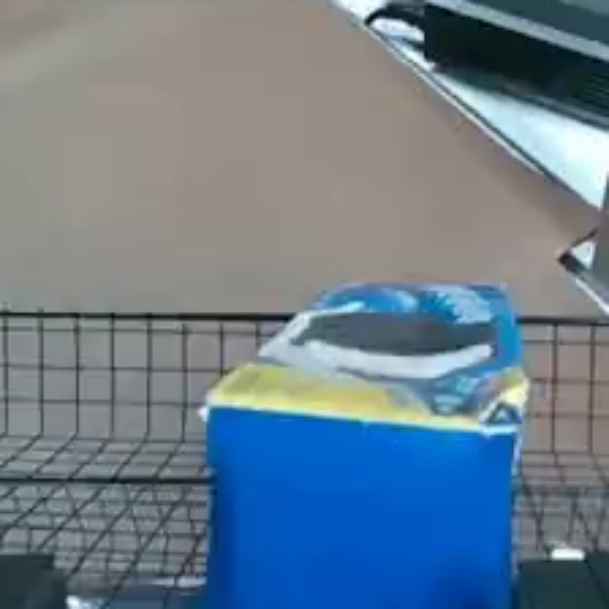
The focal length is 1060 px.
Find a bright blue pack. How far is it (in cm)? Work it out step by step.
Location: (362, 444)
Edges: (214, 477), (513, 493)
Size in pixels = √((513 − 214)² + (493 − 477)²) = 299 px
Physical size ≈ 5.3 cm
Depth = focal length × physical size / size in pixels = 1060 × 5.3 / 299 = 18.8 cm
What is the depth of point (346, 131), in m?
0.703
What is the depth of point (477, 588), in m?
0.184
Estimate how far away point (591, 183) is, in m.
0.662
